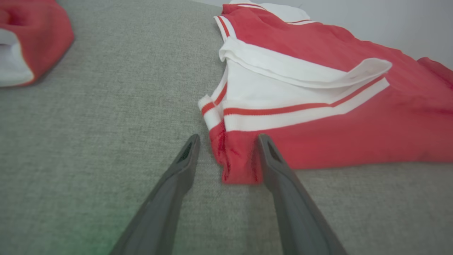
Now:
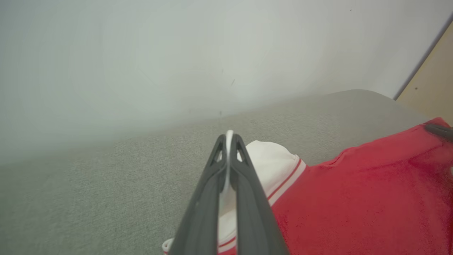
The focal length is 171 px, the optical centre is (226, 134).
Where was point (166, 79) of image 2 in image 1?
out of view
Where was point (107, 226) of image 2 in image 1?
[177, 9]
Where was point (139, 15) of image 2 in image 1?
out of view
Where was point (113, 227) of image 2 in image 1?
[181, 11]
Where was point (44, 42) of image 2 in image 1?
out of view
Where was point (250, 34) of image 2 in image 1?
out of view
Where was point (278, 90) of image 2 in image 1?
[351, 22]
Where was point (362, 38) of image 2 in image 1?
out of view
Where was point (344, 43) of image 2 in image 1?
out of view
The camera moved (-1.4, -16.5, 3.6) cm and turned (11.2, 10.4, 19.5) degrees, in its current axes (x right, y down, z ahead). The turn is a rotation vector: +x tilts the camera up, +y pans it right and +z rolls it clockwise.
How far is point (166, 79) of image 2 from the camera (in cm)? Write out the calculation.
Same point in image 1: out of view, so can't triangulate
Estimated depth: about 36.9 cm
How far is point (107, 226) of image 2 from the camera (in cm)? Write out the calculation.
Same point in image 1: (177, 9)
Lens distortion: small
Without the rotation = (177, 9) rotated by (-11.2, -10.4, -19.5) degrees = (115, 73)
Parallax in y = 73 - 226 = -153 px
Pixels from centre = 73 - 134 = -61 px
Depth = (focal length * move down - pixels from centre * move ahead) / parallax = (171 * (-16.5) - (-61) * 3.6) / (-153) = (-2821.5 - (-219.6)) / (-153) = -2601.9 / (-153) = 17.0 cm
